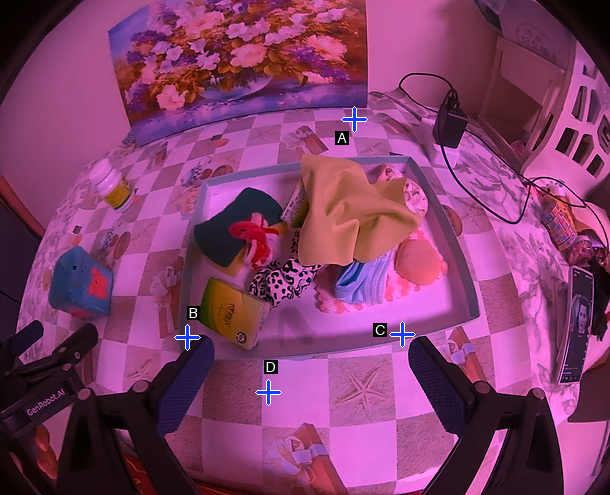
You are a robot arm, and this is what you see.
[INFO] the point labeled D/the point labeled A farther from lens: point labeled A
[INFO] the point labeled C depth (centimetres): 21.0
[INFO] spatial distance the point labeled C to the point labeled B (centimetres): 21.5
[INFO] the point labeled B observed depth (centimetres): 21.0
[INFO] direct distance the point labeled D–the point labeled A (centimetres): 46.2
